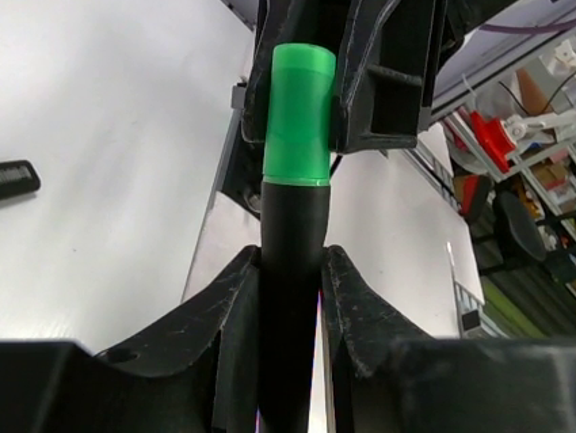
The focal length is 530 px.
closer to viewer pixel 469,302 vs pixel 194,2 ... pixel 194,2
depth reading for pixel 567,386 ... 3.2 centimetres
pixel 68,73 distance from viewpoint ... 45.2 centimetres
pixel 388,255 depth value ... 76.0 centimetres
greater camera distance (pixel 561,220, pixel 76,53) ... pixel 561,220
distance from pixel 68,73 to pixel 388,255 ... 48.5 centimetres
